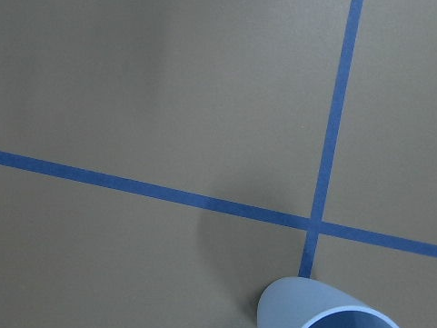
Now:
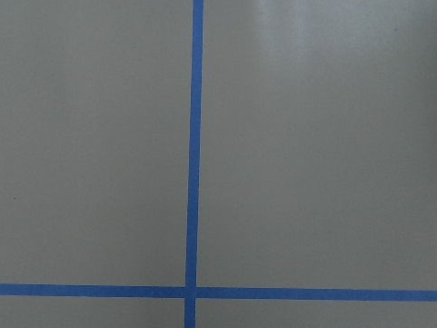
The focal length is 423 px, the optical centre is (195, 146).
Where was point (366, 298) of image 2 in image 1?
[18, 166]
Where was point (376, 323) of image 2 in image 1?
[23, 198]
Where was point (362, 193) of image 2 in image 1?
[44, 41]
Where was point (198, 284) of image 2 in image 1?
out of view
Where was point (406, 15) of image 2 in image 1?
out of view
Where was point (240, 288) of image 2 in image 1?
out of view
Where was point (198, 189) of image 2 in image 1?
out of view
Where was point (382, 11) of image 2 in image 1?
out of view
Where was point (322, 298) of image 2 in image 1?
out of view
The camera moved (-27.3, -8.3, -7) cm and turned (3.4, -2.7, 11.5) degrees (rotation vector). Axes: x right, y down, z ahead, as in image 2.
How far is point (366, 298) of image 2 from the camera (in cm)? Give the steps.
Same point in image 1: (18, 166)
Lens distortion: small
Corrected for the turn = (18, 166) rotated by (-3.4, 2.7, -11.5) degrees = (50, 223)
Parallax in x = 50 − 366 = -316 px
Pixels from centre = 50 − 195 = -145 px
Depth = (focal length × move right − pixels from centre × move ahead) / parallax = (423 × (-27.3) − (-145) × (-7)) / (-316) = (-11547.9 − 1015) / (-316) = -12562.9 / (-316) = 39.8 cm
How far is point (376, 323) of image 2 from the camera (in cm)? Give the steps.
Same point in image 1: (23, 198)
Lens distortion: small
Corrected for the turn = (23, 198) rotated by (-3.4, 2.7, -11.5) degrees = (60, 254)
Parallax in x = 60 − 376 = -316 px
Pixels from centre = 60 − 195 = -135 px
Depth = (focal length × move right − pixels from centre × move ahead) / parallax = (423 × (-27.3) − (-135) × (-7)) / (-316) = (-11547.9 − 945) / (-316) = -12492.9 / (-316) = 39.5 cm
